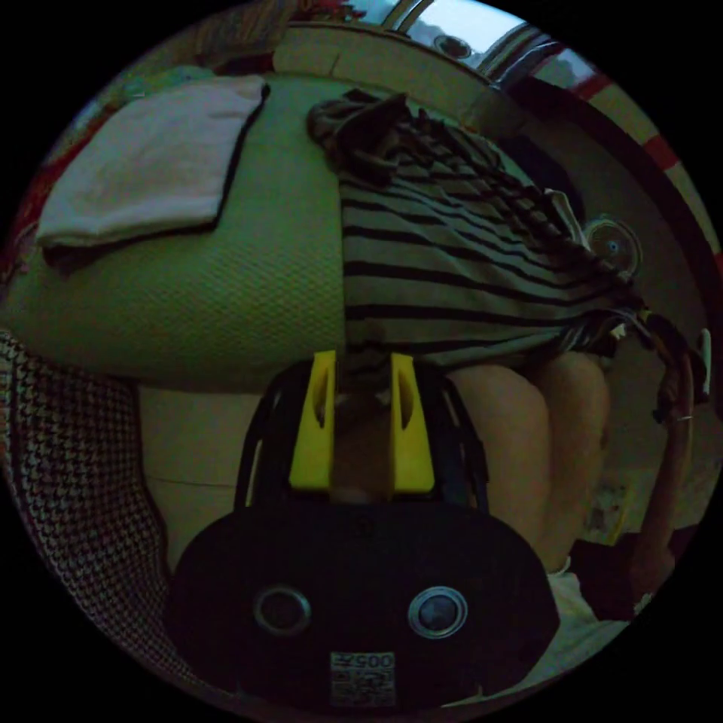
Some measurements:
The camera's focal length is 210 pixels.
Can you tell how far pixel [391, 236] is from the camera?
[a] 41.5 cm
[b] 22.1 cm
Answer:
[b] 22.1 cm
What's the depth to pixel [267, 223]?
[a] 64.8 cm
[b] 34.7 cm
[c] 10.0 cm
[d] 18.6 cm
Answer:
[d] 18.6 cm
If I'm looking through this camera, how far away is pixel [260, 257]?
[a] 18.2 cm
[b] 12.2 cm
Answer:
[a] 18.2 cm
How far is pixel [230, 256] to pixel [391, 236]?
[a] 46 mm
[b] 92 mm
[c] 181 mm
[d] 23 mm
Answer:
[c] 181 mm
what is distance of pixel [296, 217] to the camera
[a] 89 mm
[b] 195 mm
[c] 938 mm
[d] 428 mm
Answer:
[b] 195 mm
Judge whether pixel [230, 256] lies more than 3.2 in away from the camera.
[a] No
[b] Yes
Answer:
[b] Yes
